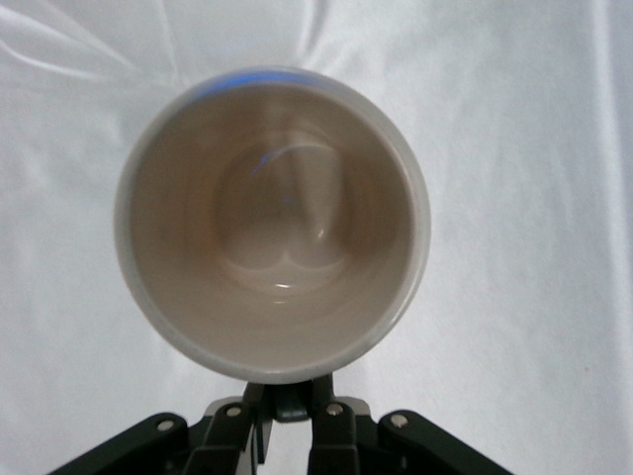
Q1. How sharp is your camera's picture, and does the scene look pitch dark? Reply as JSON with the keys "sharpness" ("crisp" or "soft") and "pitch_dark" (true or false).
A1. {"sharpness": "soft", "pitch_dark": false}

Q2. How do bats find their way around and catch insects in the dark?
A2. Many bats use echolocation, making high-pitched calls and listening for the echoes.

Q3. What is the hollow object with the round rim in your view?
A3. A cup or mug

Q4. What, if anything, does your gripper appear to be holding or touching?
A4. The off-white cup

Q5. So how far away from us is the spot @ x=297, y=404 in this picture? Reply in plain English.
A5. The estimated depth of the spot @ x=297, y=404 from the camera is 14.4 centimeters.

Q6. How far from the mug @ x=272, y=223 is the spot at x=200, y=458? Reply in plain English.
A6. The distance of the spot at x=200, y=458 from the mug @ x=272, y=223 is about 12.8 centimeters.

